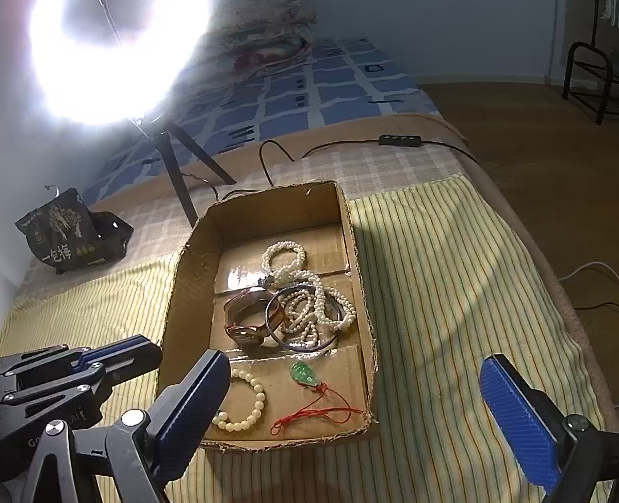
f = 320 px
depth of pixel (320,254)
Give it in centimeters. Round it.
35 cm
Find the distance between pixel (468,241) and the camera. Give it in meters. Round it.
0.31 m
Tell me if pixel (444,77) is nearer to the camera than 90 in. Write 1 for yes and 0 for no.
1
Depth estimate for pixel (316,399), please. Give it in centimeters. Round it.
25 cm
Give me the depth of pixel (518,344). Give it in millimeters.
230 mm
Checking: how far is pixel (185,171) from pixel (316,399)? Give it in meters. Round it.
0.52 m
